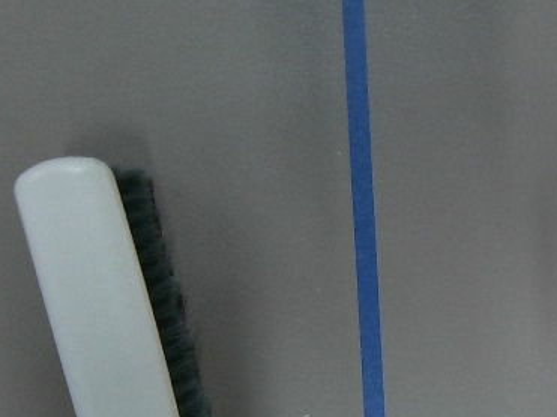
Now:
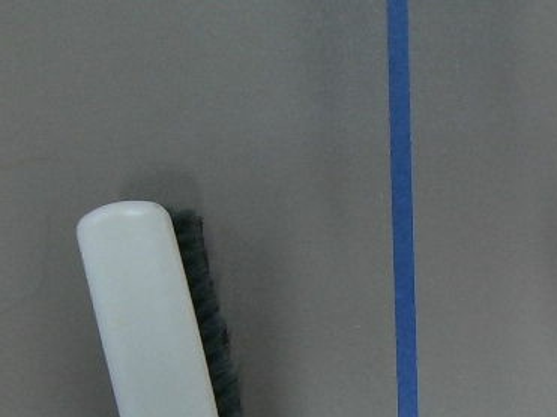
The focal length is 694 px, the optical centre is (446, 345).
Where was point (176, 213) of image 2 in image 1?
[122, 172]
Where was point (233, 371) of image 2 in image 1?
[189, 337]
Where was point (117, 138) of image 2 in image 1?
[61, 96]
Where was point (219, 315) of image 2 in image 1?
[173, 280]
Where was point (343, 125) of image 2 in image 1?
[297, 78]
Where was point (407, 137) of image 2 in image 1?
[364, 90]
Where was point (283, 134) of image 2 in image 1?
[234, 89]
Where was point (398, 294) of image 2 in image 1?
[359, 255]
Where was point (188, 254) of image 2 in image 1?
[136, 214]
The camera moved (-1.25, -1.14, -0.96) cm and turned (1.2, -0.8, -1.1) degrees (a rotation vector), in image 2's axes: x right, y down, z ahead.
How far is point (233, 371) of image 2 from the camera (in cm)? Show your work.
Same point in image 1: (189, 337)
Lens distortion: small
With the camera's turn undone = (189, 337) rotated by (-1.2, 0.8, 1.1) degrees = (200, 347)
Parallax in x = 200 - 233 = -33 px
Pixels from centre = 200 - 446 = -246 px
Depth = (focal length * move right - pixels from centre * move ahead) / parallax = (694 * (-1.25) - (-246) * (-0.96)) / (-33) = (-867.5 - 236.16) / (-33) = -1103.66 / (-33) = 33.4 cm
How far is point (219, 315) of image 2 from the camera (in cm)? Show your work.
Same point in image 1: (173, 280)
Lens distortion: small
With the camera's turn undone = (173, 280) rotated by (-1.2, 0.8, 1.1) degrees = (186, 290)
Parallax in x = 186 - 219 = -33 px
Pixels from centre = 186 - 446 = -260 px
Depth = (focal length * move right - pixels from centre * move ahead) / parallax = (694 * (-1.25) - (-260) * (-0.96)) / (-33) = (-867.5 - 249.6) / (-33) = -1117.1 / (-33) = 33.9 cm
